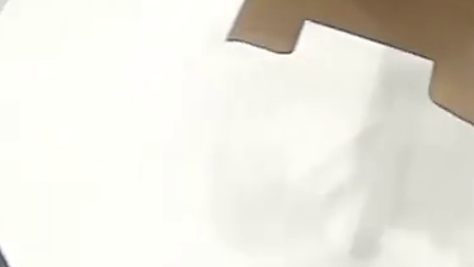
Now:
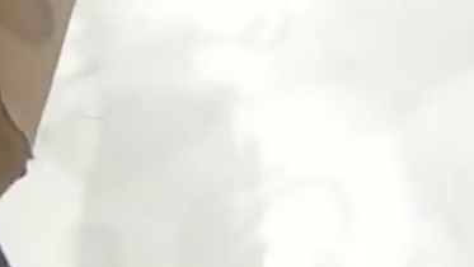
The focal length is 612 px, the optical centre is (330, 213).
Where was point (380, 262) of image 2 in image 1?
out of view
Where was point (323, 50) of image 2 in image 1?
out of view
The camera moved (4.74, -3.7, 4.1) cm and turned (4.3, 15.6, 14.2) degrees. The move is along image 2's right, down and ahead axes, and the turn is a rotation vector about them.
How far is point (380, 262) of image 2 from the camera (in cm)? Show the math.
Match in image 1: out of view, so can't triangulate
Estimated depth ≈ 27.8 cm
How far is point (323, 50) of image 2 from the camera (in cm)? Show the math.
Match in image 1: out of view, so can't triangulate
Estimated depth ≈ 36.0 cm
